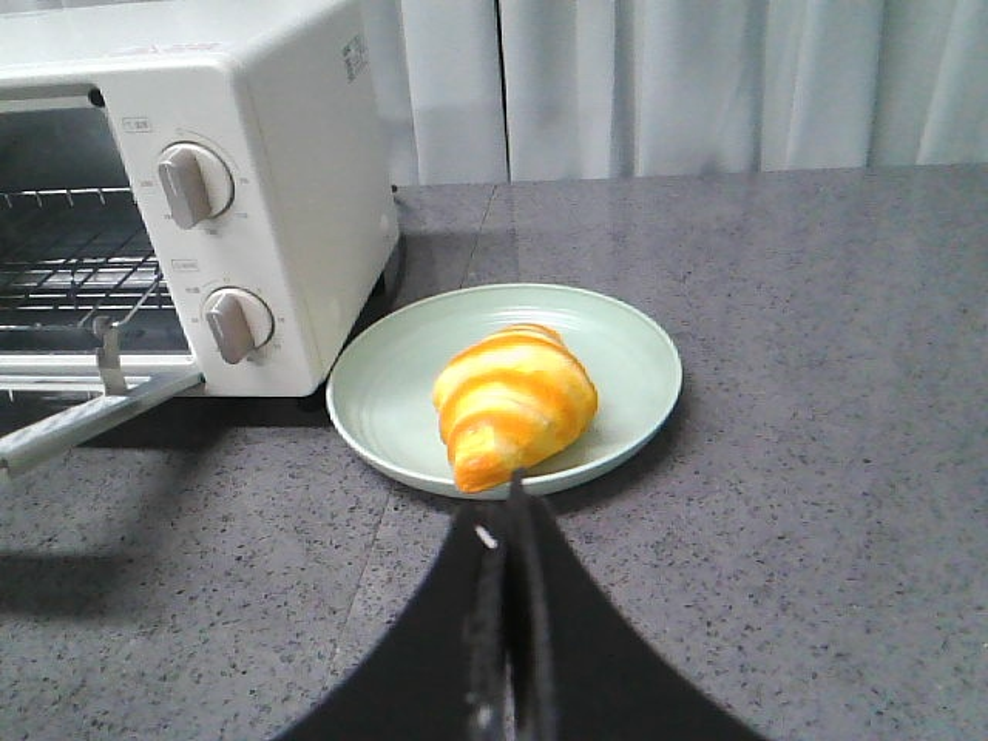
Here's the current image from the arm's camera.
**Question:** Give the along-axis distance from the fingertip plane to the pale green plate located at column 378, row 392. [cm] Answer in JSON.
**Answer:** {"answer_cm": 31.1}

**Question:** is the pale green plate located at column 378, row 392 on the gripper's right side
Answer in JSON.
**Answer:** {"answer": false}

